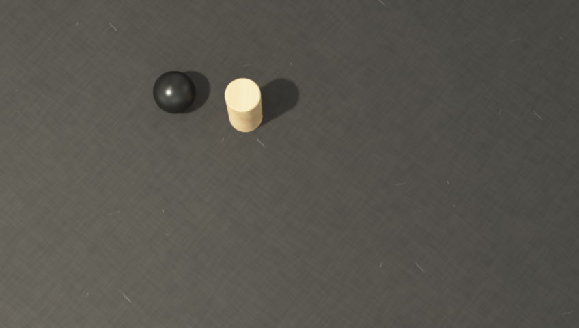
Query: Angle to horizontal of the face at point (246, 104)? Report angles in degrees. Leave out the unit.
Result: 0
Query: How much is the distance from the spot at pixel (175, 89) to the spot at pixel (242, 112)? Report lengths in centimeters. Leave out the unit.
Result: 7.1
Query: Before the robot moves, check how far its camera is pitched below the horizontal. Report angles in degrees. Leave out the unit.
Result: 75
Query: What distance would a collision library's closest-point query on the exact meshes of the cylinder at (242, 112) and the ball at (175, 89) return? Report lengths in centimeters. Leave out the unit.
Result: 3.3
